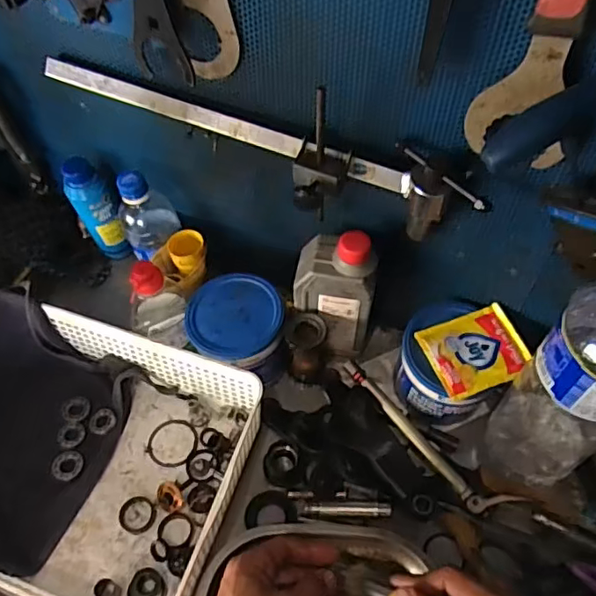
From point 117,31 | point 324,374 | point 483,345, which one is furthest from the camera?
point 324,374

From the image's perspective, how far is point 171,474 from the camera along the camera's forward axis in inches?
23.22

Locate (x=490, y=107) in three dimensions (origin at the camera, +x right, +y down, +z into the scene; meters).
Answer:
(0.138, -0.136, 0.407)

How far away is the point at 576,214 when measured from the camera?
41.6 cm

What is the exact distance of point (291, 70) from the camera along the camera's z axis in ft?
1.57

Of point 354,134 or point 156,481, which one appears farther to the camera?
point 156,481

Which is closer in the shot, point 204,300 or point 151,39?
point 151,39

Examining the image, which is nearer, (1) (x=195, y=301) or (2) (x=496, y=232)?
(2) (x=496, y=232)

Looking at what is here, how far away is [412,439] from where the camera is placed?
586mm

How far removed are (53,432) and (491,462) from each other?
0.47 m

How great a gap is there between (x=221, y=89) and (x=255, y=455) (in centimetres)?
36.6

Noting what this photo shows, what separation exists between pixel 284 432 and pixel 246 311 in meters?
0.14

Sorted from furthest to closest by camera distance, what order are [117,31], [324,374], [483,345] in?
[324,374]
[483,345]
[117,31]

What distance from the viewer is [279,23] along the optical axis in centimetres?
45.2

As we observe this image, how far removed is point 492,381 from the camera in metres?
0.55

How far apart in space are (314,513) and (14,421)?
1.081ft

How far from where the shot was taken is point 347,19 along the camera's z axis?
0.44 metres

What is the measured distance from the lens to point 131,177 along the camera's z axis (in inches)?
23.55

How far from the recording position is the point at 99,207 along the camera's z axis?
2.181 ft

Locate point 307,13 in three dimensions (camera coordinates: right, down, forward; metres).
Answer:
(0.007, -0.220, 0.442)

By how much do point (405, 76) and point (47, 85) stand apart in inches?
15.40

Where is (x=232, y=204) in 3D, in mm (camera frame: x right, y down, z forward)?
(-74, -106, 647)

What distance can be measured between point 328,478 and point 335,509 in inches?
1.15
